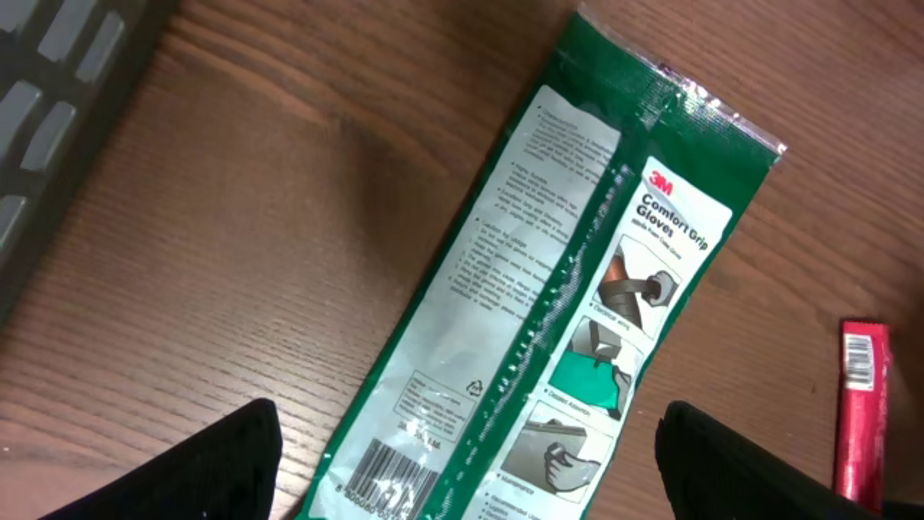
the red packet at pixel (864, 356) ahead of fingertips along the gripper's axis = 16.4 centimetres
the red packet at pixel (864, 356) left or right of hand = right
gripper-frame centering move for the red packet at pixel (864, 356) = right by 24.9 centimetres; down by 10.9 centimetres
